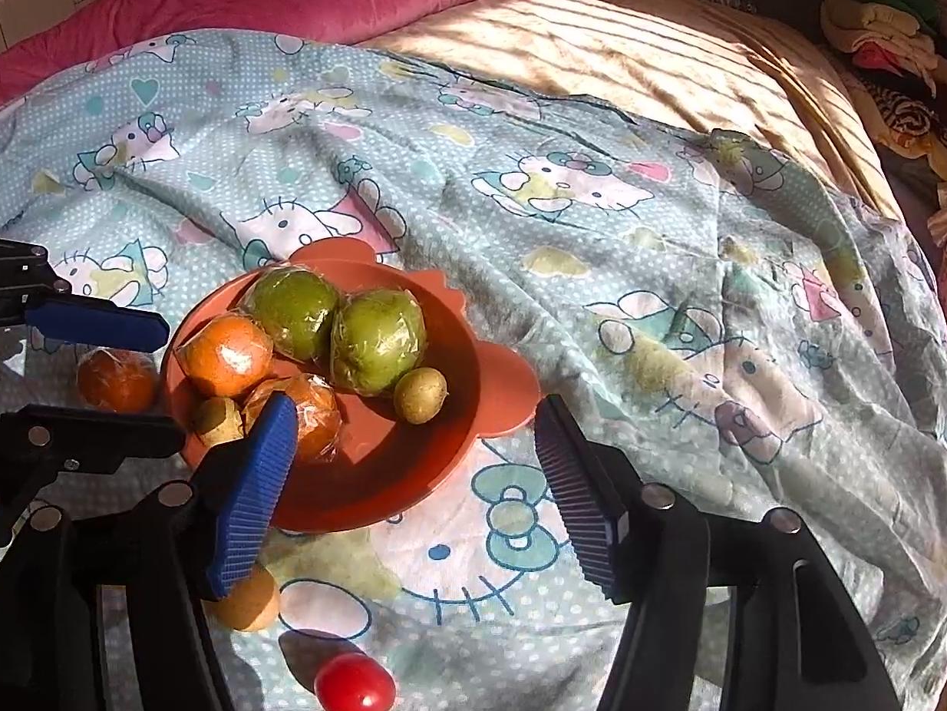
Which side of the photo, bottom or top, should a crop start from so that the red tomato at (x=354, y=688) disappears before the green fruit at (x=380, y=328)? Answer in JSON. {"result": "bottom"}
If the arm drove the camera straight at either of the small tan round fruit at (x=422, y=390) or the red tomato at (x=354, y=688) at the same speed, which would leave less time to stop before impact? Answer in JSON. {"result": "the red tomato"}
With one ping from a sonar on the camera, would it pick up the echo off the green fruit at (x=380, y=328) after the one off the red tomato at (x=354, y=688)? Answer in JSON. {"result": "yes"}
